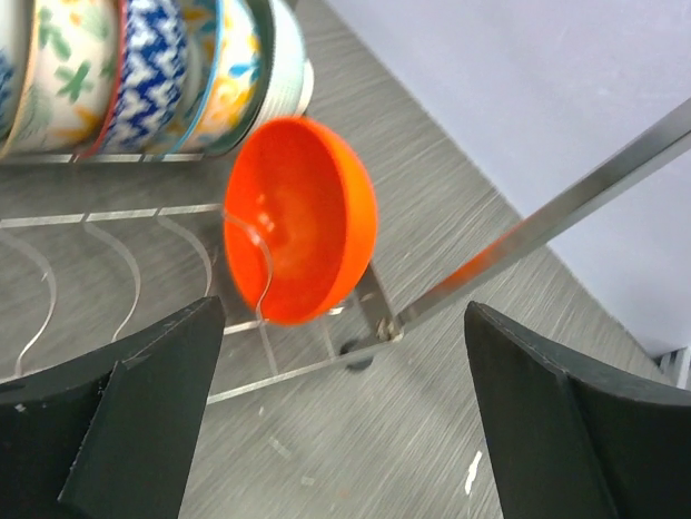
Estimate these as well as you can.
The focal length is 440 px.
Operator: Find the depth of the spot at pixel (32, 351). Give it in inches.
Robot: 9.3
Operator: hey which is further back, the spot at pixel (476, 273) or the spot at pixel (644, 39)
Robot: spot at pixel (644, 39)
Operator: Who's closer to the camera, the spot at pixel (610, 158) or the spot at pixel (387, 183)?
Robot: spot at pixel (610, 158)
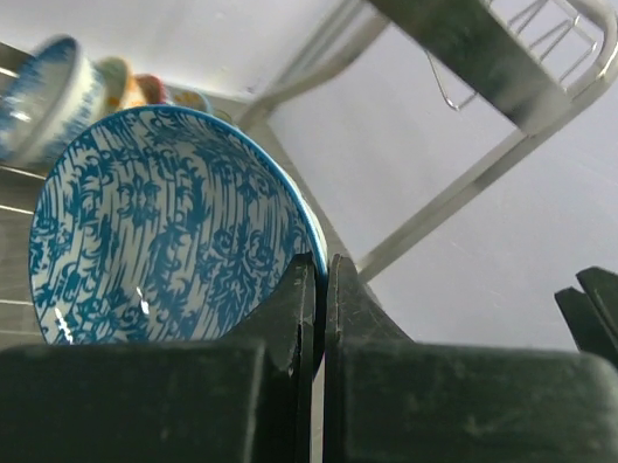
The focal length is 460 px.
Operator: Find the depth of the spot at pixel (470, 206). Give it in inches.
Robot: 26.3
Operator: hey which is further back, the spot at pixel (418, 284) or the spot at pixel (529, 366)
Robot: spot at pixel (418, 284)
Operator: Who's closer to the camera, the spot at pixel (117, 334) or the spot at pixel (22, 149)?
Robot: spot at pixel (117, 334)
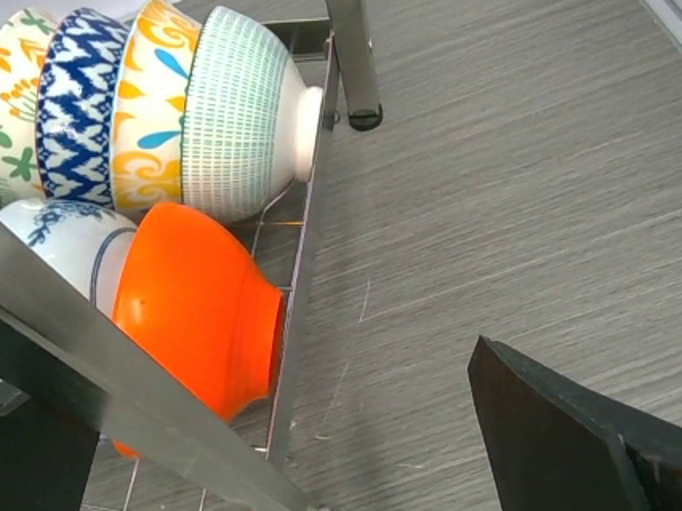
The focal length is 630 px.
Operator: Find the depth of the spot at pixel (295, 229). Give it in inches.
Robot: 15.5
Operator: hey which is further back, the spot at pixel (50, 495) or the spot at pixel (148, 143)
Robot: spot at pixel (148, 143)
Operator: Who's closer to the camera, the spot at pixel (421, 234) or the spot at pixel (160, 148)?
Robot: spot at pixel (160, 148)
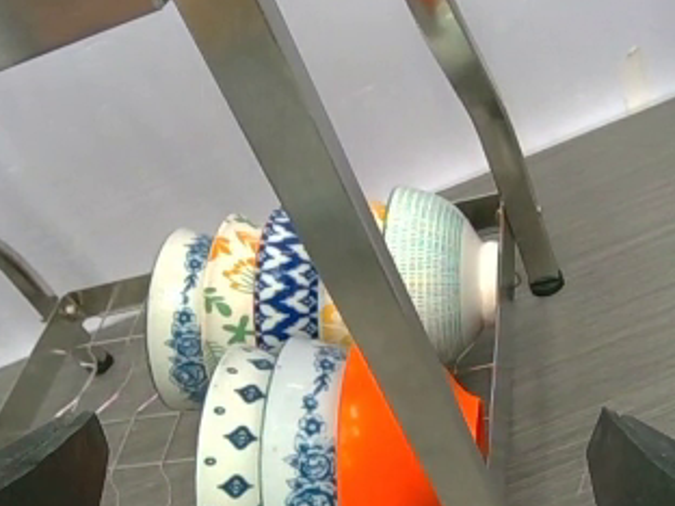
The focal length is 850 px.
Operator: Find the depth of the spot at pixel (524, 178). Give it in inches.
Robot: 19.8
Operator: hey which is further back, the spot at pixel (267, 193) or the spot at pixel (429, 364)
Robot: spot at pixel (267, 193)
Operator: Who's closer to the camera, the spot at pixel (451, 295) or the spot at pixel (53, 396)?
Robot: spot at pixel (451, 295)
